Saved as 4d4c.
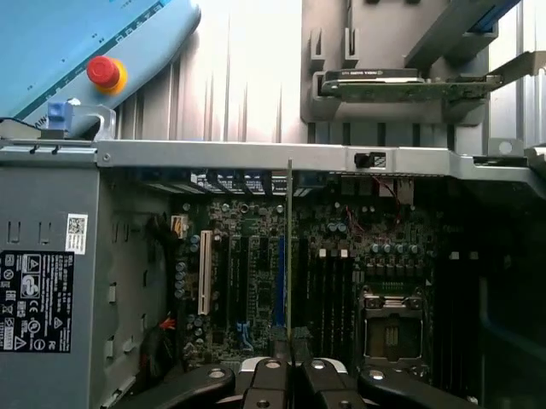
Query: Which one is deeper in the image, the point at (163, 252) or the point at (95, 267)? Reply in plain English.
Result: The point at (163, 252) is the farther one.
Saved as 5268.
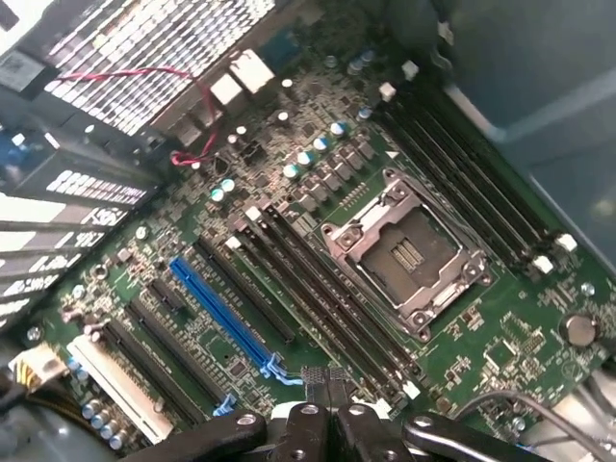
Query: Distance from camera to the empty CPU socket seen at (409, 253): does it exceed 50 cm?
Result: nope
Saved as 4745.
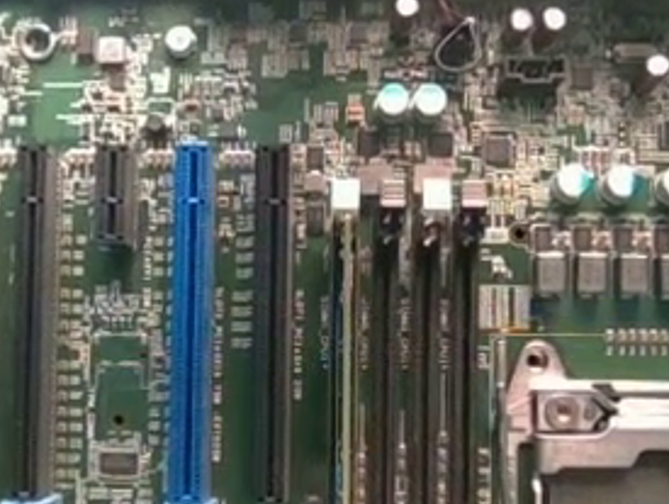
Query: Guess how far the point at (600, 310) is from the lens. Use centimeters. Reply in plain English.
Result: Somewhere near 24.8 cm.
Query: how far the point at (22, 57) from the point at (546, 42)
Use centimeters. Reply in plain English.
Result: About 13.8 cm apart.
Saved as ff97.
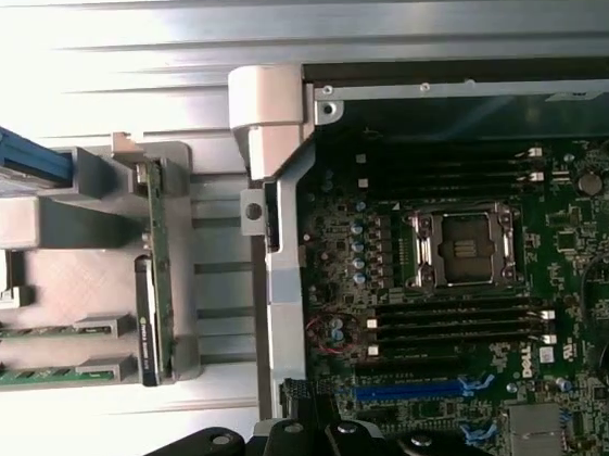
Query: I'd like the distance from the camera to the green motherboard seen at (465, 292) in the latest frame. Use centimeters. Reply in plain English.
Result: Looks like 36.7 cm.
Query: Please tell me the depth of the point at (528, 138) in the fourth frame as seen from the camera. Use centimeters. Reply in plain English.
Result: The depth is 37.1 cm.
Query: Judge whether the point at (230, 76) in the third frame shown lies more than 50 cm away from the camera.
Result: nope
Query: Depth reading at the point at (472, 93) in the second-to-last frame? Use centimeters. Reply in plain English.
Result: Close to 25.5 cm.
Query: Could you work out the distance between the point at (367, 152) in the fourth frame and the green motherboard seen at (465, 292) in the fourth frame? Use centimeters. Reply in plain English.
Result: ~14.5 cm
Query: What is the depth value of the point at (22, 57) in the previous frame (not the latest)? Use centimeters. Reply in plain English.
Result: Around 25.7 cm.
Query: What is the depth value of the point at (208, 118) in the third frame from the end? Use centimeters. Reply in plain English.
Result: Estimated at 24.0 cm.
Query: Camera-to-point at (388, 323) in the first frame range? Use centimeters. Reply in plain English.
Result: Roughly 35.0 cm from the viewpoint.
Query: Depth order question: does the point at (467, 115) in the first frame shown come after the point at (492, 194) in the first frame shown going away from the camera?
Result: yep
